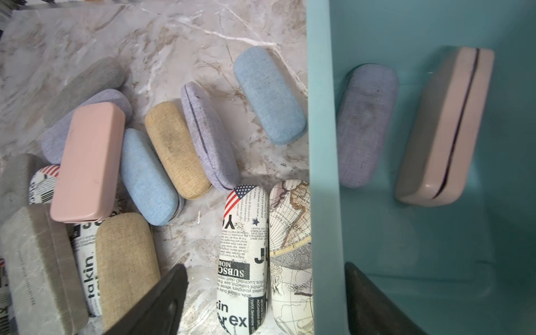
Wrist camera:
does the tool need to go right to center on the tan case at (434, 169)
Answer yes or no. Yes
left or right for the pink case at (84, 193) The answer is left.
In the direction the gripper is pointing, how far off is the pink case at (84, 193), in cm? Around 14.1 cm forward.
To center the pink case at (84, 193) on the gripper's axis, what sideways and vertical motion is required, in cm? Move the gripper 23.8 cm left and 5.2 cm down.
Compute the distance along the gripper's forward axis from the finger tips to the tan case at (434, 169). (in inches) 3.8 in in the pointing direction.
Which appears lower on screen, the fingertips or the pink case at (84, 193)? The fingertips are lower in the frame.
